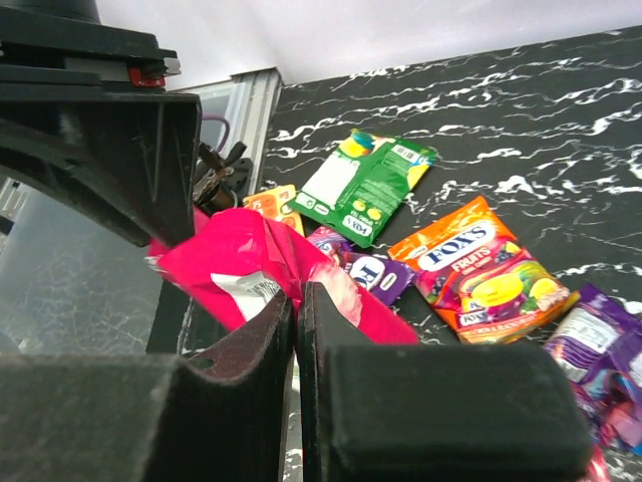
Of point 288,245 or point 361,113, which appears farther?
point 361,113

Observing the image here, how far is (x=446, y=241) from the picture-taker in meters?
0.474

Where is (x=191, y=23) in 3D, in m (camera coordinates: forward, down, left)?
(0.661, -0.374, 0.221)

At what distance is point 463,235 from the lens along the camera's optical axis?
46.9 centimetres

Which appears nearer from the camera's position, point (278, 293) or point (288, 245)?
point (278, 293)

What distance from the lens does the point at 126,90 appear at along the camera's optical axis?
0.169 m

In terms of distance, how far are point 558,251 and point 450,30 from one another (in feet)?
1.316

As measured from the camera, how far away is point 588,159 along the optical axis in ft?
1.598

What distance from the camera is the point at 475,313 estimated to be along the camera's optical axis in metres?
0.408

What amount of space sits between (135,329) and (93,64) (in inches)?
18.63

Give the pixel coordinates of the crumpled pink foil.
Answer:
(236, 256)

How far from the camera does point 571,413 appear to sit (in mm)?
31

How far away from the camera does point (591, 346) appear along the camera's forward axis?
318 mm

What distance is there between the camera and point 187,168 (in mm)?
200

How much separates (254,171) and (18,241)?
0.471m

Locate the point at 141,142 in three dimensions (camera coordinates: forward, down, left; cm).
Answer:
(17.7, -4.6, 8.1)

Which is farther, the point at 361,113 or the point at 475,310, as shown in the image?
the point at 361,113

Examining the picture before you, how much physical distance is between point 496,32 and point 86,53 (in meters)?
0.656
